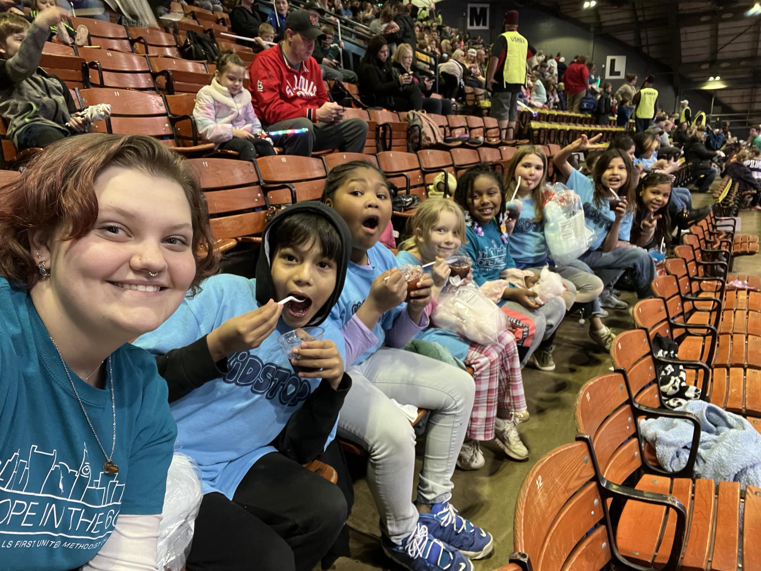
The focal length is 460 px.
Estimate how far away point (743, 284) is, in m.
3.607
